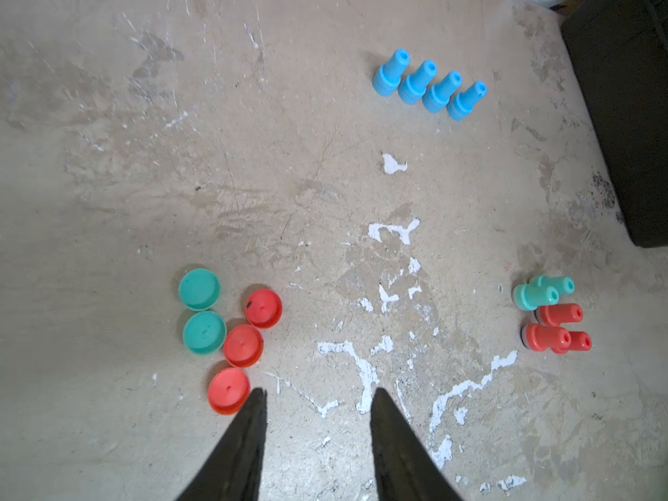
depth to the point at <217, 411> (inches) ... 6.8
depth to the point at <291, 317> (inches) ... 8.4
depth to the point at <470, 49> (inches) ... 15.4
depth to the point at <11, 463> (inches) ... 5.4
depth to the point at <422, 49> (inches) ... 13.8
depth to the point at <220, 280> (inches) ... 7.8
